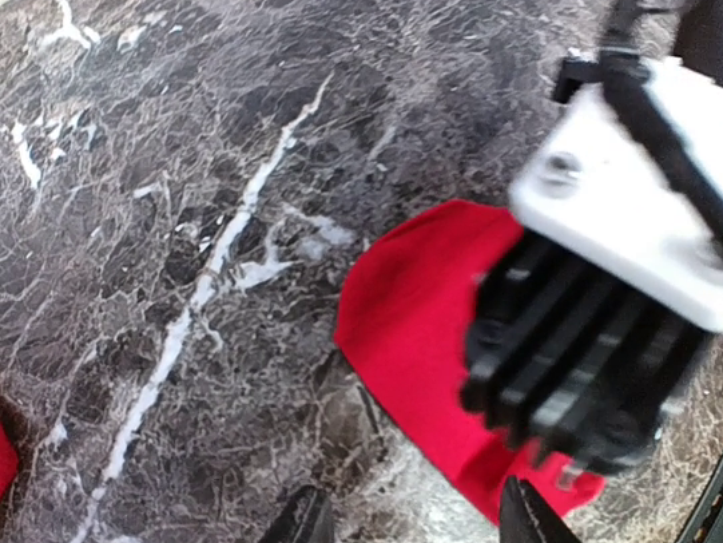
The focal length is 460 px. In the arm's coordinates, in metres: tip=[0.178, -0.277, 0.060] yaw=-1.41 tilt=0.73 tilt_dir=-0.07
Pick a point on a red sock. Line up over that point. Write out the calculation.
Red sock: at (409, 292)
Spot straight below the gripper: (379, 464)
Gap right in the image ≈ 0.008 m
Gap up in the image ≈ 0.057 m
Image right, in the arm's axes = (cos(yaw), sin(yaw)) = (cos(-1.41), sin(-1.41)) = (0.160, -0.987)
Image up, in the arm's axes = (-sin(yaw), cos(yaw)) = (0.987, 0.160)
Move = gap right · image right + gap up · image up = 0.008 · (0.160, -0.987) + 0.057 · (0.987, 0.160) = (0.058, 0.001) m
Target = tip + move = (0.178, -0.277) + (0.058, 0.001) = (0.236, -0.276) m
Length of the move = √(0.058² + 0.001²) = 0.058 m
Already lined up (within 0.02 m)? 0.058 ≥ 0.02, so no
